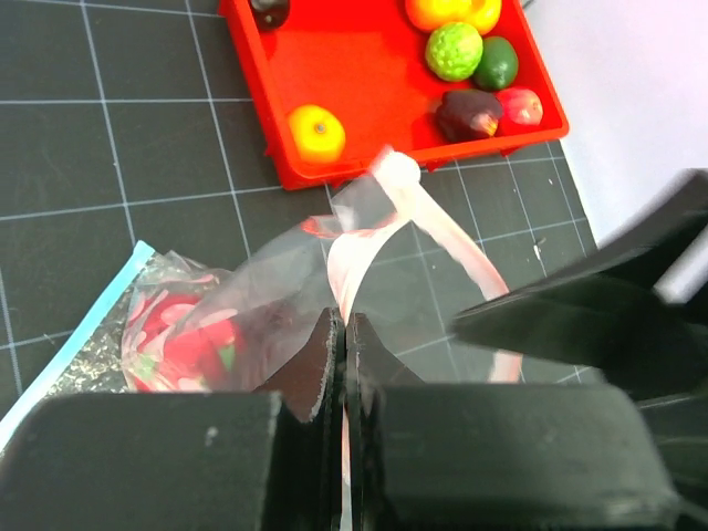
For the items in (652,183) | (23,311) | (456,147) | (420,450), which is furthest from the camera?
(652,183)

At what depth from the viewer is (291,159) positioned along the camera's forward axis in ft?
1.350

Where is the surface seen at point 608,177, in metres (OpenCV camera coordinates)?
(0.428, -0.152, 0.725)

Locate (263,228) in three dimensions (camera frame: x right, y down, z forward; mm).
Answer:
(-97, -42, 465)

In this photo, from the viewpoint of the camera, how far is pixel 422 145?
58.3cm

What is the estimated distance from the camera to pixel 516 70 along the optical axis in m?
0.625

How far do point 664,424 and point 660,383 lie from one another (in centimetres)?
5.6

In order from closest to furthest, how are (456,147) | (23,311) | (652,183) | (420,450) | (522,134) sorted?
(420,450)
(23,311)
(456,147)
(522,134)
(652,183)

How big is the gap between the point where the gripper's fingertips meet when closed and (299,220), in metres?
0.348

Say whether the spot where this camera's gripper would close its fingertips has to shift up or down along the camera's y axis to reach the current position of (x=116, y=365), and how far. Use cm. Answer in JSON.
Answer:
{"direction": "down", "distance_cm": 6.7}

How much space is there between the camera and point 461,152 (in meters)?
0.514

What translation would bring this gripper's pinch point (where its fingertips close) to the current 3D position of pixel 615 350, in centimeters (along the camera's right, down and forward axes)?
(12.5, 2.0, 5.2)

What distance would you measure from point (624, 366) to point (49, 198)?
45.0 centimetres

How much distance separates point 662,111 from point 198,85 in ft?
2.138

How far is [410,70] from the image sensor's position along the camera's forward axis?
0.606 m

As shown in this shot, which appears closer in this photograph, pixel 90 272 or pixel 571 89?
pixel 90 272

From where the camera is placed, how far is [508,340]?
198 mm

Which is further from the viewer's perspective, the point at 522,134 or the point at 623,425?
the point at 522,134

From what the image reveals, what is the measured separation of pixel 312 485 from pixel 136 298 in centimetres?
38.7

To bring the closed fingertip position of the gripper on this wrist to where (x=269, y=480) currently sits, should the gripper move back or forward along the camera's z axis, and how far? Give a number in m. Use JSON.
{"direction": "back", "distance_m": 0.116}

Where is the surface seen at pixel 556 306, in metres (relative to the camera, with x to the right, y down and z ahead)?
(0.087, 0.017, 0.187)

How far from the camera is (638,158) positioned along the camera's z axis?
68.0 centimetres

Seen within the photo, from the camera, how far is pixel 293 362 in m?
0.097

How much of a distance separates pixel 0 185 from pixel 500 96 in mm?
589

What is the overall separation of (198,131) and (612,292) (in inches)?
16.49

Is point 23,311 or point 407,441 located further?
point 23,311

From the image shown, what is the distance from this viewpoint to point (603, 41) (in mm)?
688
